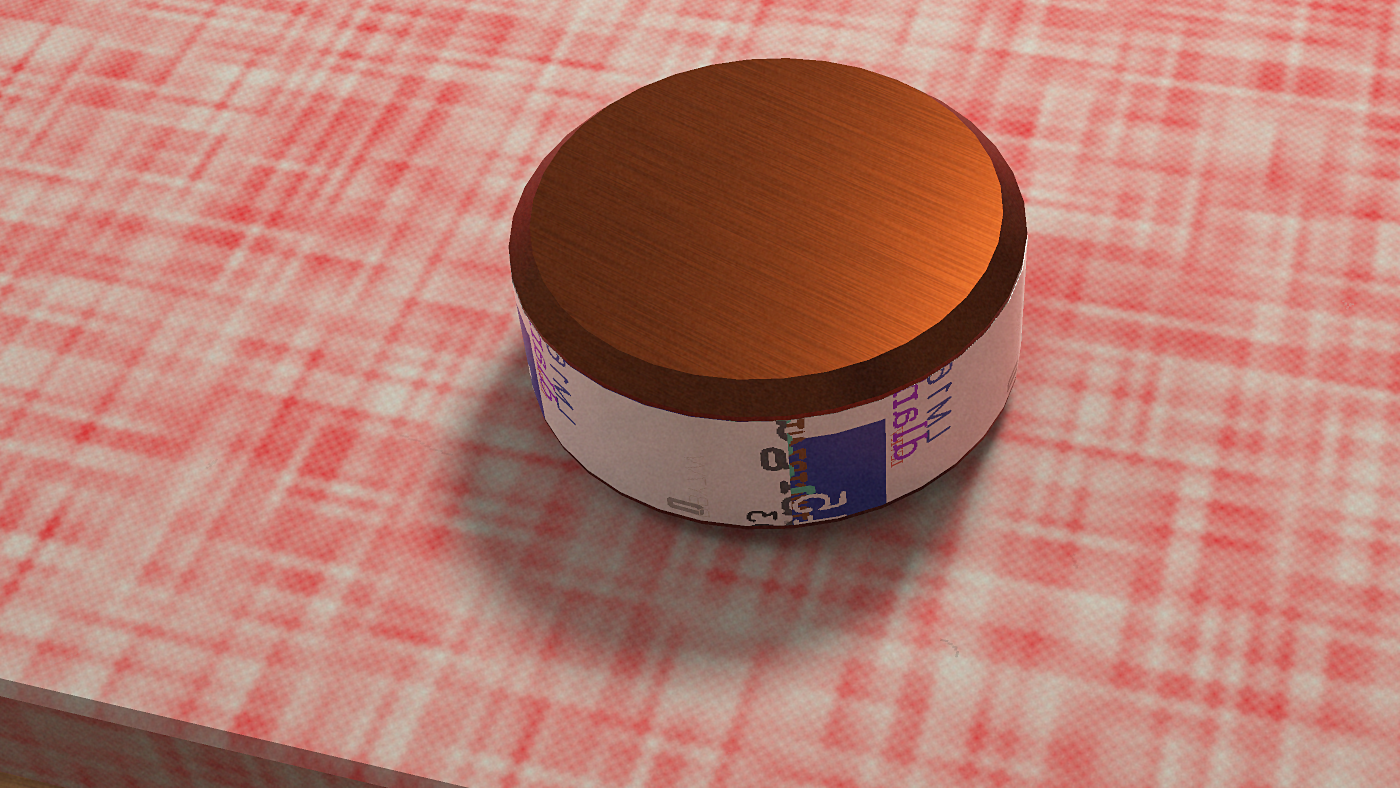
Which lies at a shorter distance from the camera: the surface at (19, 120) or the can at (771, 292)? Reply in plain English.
The can at (771, 292), I think.

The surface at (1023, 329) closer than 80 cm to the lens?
yes

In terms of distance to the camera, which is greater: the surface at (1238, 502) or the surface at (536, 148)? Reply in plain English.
the surface at (536, 148)

